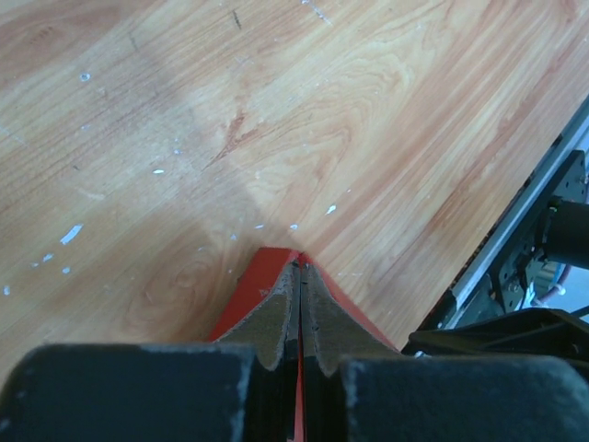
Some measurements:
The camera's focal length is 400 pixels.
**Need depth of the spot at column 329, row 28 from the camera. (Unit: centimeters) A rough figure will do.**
About 19 centimeters

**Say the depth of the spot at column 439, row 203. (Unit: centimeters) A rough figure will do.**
About 28 centimeters

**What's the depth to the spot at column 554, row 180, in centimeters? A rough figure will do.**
About 40 centimeters

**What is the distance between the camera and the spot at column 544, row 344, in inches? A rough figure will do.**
About 8 inches

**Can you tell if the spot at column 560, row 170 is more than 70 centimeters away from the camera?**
No

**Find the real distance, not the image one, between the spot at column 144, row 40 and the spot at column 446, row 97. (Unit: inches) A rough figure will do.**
About 8 inches

